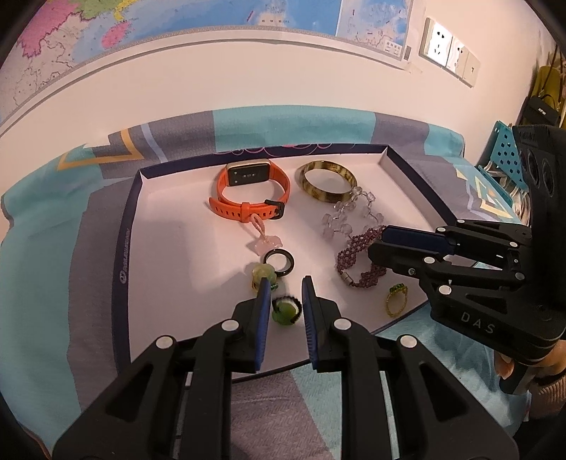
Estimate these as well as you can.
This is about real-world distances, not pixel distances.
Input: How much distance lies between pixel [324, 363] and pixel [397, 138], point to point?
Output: Estimated: 40.7 cm.
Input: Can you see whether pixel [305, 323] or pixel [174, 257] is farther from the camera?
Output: Pixel [174, 257] lies farther out.
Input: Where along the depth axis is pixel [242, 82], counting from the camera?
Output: That's 22.5 cm.
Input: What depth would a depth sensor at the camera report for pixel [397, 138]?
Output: 34.6 cm.
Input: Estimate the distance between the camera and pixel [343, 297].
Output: Looks like 14.7 cm.
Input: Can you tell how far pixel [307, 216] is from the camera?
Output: Approximately 19.2 cm.
